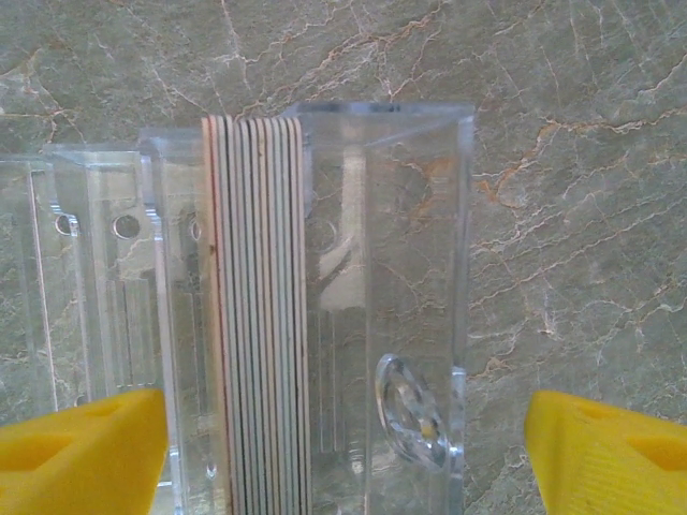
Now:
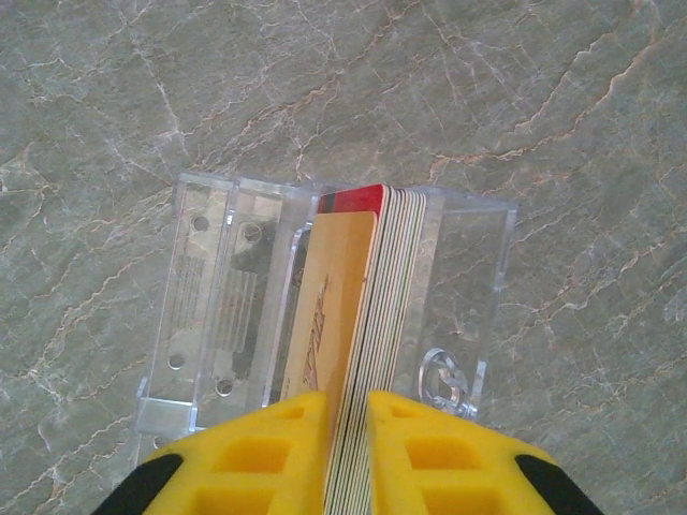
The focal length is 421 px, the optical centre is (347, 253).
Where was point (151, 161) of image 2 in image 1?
[202, 92]
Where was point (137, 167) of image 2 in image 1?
[183, 99]
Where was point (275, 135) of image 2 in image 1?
[361, 74]
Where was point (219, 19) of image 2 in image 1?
out of view
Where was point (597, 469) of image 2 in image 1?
hidden
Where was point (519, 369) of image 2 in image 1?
[602, 374]
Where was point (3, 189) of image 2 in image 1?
[0, 111]
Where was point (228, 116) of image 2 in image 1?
[304, 42]
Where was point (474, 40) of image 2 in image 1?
out of view
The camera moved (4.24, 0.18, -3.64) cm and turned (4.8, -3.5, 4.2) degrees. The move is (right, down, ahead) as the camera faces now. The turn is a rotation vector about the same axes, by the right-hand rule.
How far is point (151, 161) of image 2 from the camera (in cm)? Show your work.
Same point in image 1: (202, 92)
Lens distortion: small
Without the rotation = (202, 92) rotated by (-4.8, 3.5, -4.2) degrees = (224, 143)
Parallax in x = 224 - 151 = 73 px
Pixels from centre = 224 - 347 = -123 px
Depth = (focal length · move right - pixels from centre · move ahead) / parallax = (421 · 4.24 - (-123) · (-3.64)) / 73 = (1785.04 - 447.72) / 73 = 1337.32 / 73 = 18.3 cm
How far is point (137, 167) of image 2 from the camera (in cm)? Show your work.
Same point in image 1: (183, 99)
Lens distortion: small
Without the rotation = (183, 99) rotated by (-4.8, 3.5, -4.2) degrees = (207, 152)
Parallax in x = 207 - 137 = 70 px
Pixels from centre = 207 - 347 = -140 px
Depth = (focal length · move right - pixels from centre · move ahead) / parallax = (421 · 4.24 - (-140) · (-3.64)) / 70 = (1785.04 - 509.6) / 70 = 1275.44 / 70 = 18.2 cm
